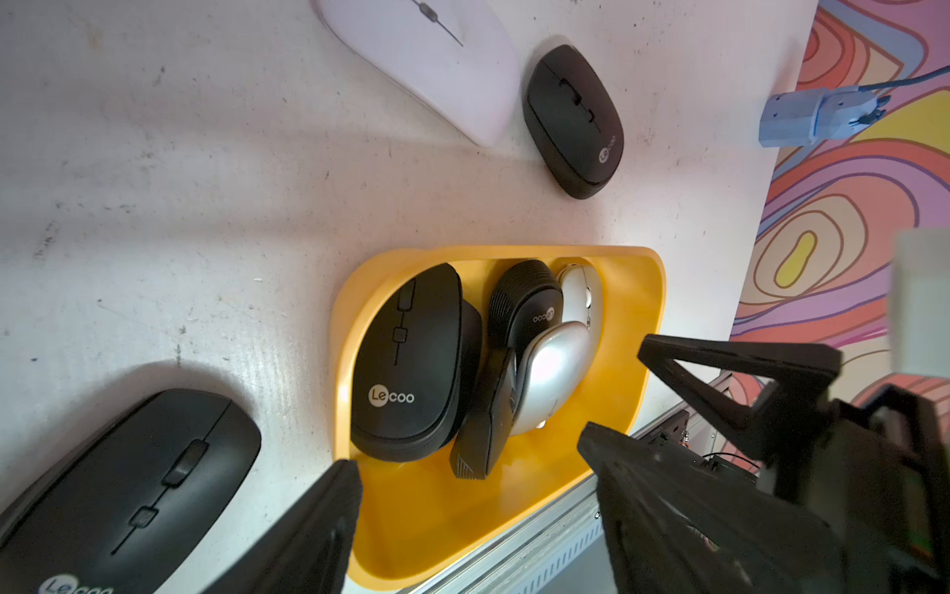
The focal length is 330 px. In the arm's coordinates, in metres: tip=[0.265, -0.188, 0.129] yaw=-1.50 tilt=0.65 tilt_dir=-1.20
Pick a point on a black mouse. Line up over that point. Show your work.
Black mouse: pixel (118, 489)
Where the gripper would land: (384, 374)
Error right in the picture ≈ -0.095 m
Error up in the picture ≈ -0.024 m
Picture right, in the arm's axes = (cos(yaw), sin(yaw)) = (cos(-1.50), sin(-1.50)) = (0.071, -0.997)
Picture up, in the arm's axes = (-sin(yaw), cos(yaw)) = (0.997, 0.071)
Move = error right * picture right + error up * picture up = -0.095 * (0.071, -0.997) + (-0.024) * (0.997, 0.071) = (-0.031, 0.093) m
Goal = tip + move = (0.265, -0.188) + (-0.031, 0.093) = (0.234, -0.095) m
Length of the move = sqrt((-0.031)^2 + 0.093^2) = 0.098 m
Lined up before moving (within 0.02 m)? 0.098 >= 0.02, so no
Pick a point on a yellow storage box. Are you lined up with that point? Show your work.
Yellow storage box: pixel (437, 515)
Where the gripper would land: (384, 374)
Error right in the picture ≈ 0.029 m
Error up in the picture ≈ -0.104 m
Picture right, in the arm's axes = (cos(yaw), sin(yaw)) = (cos(-1.50), sin(-1.50)) = (0.071, -0.997)
Picture up, in the arm's axes = (-sin(yaw), cos(yaw)) = (0.997, 0.071)
Move = error right * picture right + error up * picture up = 0.029 * (0.071, -0.997) + (-0.104) * (0.997, 0.071) = (-0.102, -0.036) m
Goal = tip + move = (0.265, -0.188) + (-0.102, -0.036) = (0.163, -0.224) m
Length of the move = sqrt((-0.102)^2 + (-0.036)^2) = 0.108 m
Lined up (within 0.02 m)? 0.108 >= 0.02, so no
